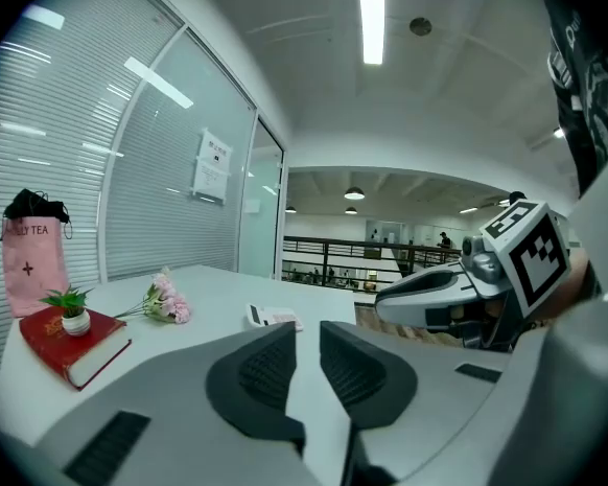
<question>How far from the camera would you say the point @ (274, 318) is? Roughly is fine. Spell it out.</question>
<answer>Four hundred seven millimetres</answer>
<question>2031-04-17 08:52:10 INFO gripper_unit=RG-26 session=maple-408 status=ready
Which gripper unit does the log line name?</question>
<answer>RG-26</answer>
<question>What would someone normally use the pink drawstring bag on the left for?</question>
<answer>It is normally used for holding and carrying small items.</answer>
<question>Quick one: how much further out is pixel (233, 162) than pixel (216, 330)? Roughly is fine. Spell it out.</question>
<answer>Nine hundred twenty-seven millimetres</answer>
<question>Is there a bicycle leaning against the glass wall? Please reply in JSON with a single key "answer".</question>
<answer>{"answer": "no"}</answer>
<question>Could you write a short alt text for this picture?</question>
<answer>A wide-angle view past a gripper's dark fingertips shows a white table with various items beside a glass wall, with a railing and an open hall beyond.</answer>
